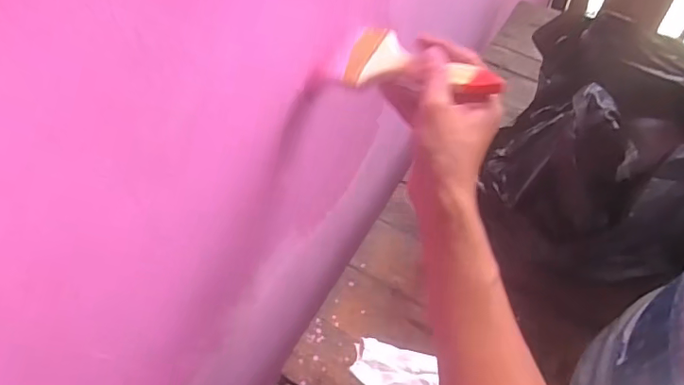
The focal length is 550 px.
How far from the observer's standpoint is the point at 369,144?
2.205 feet

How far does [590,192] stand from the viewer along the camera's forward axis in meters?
0.470

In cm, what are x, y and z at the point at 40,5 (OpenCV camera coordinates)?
(-13.3, -8.2, 24.4)

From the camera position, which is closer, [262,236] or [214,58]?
[214,58]

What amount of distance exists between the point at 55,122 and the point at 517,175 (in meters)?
0.469

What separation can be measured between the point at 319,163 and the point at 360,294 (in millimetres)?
158

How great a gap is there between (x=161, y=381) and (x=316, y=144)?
0.266 m

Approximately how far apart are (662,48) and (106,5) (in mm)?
422

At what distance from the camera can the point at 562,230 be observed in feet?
1.621

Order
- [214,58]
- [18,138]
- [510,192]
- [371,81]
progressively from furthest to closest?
[510,192], [371,81], [214,58], [18,138]

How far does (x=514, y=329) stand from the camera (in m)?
0.347

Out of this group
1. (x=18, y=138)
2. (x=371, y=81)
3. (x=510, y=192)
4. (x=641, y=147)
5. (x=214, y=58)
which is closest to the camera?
(x=18, y=138)

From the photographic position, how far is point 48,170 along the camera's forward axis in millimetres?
285

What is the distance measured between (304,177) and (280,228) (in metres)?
0.058

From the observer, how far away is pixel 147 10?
0.967ft

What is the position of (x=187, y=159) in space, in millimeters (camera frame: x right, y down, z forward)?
(-106, -23, 380)

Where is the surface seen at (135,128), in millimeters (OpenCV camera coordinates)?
(-121, -38, 326)

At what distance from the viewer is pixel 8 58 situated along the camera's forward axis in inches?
9.53

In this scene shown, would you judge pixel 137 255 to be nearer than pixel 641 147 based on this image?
Yes

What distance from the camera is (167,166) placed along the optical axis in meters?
0.366

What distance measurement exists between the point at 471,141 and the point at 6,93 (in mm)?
273

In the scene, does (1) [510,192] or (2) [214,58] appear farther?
(1) [510,192]

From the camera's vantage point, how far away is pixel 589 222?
19.16 inches
